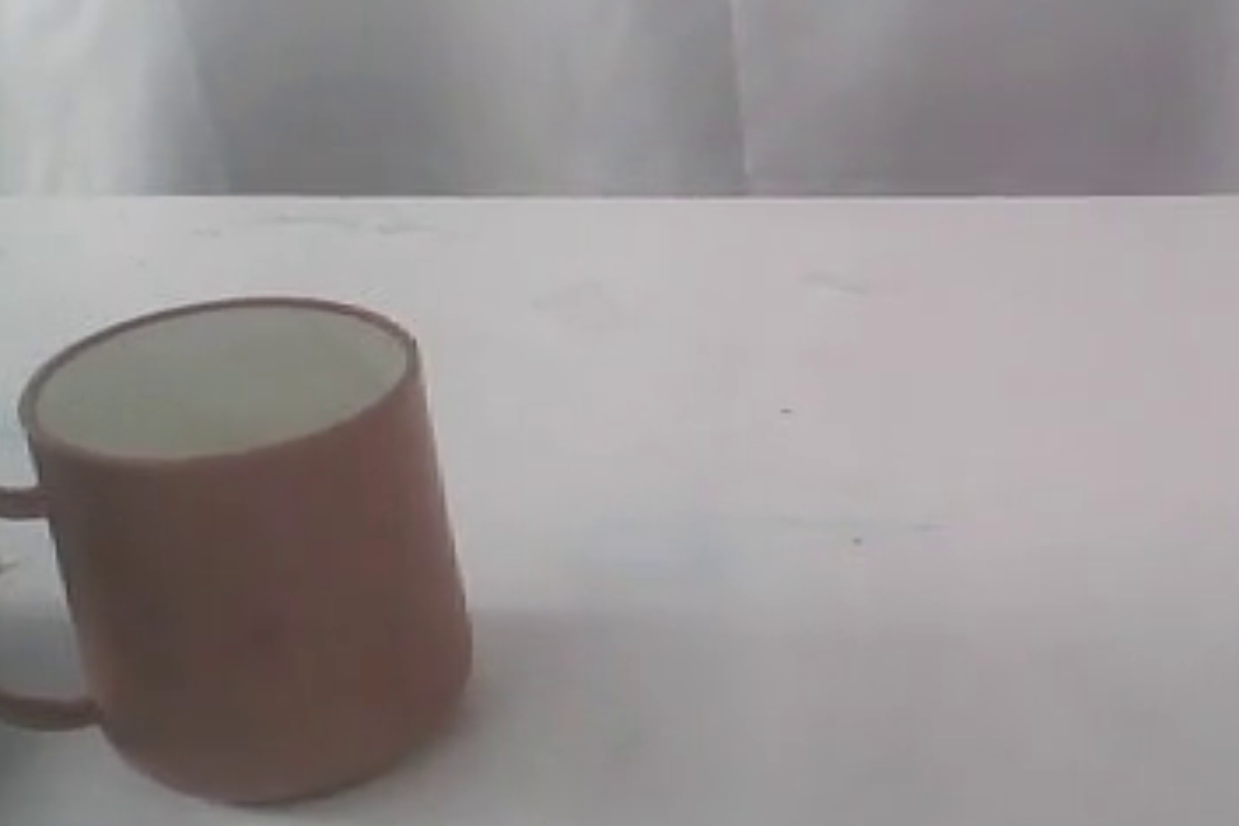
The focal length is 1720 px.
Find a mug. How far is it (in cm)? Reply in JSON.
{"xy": [239, 495], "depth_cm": 34.7}
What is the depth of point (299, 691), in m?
0.375
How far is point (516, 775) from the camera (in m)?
0.401
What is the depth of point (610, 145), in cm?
80.0
